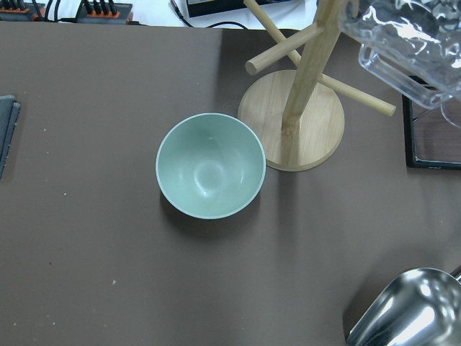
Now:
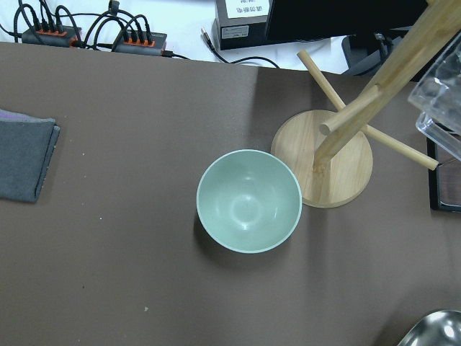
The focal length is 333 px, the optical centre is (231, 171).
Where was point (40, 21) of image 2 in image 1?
out of view
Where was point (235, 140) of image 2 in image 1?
[201, 106]
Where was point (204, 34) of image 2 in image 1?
[171, 1]
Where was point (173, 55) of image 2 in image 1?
[138, 24]
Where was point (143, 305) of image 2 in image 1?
[111, 279]
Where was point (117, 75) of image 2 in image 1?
[76, 47]
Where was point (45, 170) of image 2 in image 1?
[6, 148]
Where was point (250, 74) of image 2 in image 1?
[214, 37]
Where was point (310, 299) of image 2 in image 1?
[281, 264]
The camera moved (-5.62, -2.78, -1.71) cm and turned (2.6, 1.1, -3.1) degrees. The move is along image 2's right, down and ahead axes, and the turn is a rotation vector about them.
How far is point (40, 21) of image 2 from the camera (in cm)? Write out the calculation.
Same point in image 1: out of view, so can't triangulate
Depth ~ 63.1 cm
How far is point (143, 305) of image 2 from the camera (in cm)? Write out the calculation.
Same point in image 1: (111, 279)
Lens distortion: small
Corrected for the turn = (111, 279) rotated by (-2.6, -1.1, 3.1) degrees = (96, 290)
Shift in x = 96 - 143 = -47 px
Pixels from centre = 96 - 231 = -135 px
Depth = (focal length * move right - pixels from centre * move ahead) / shift = (333 * (-5.62) - (-135) * (-1.71)) / (-47) = (-1871.46 - 230.85) / (-47) = -2102.31 / (-47) = 44.7 cm
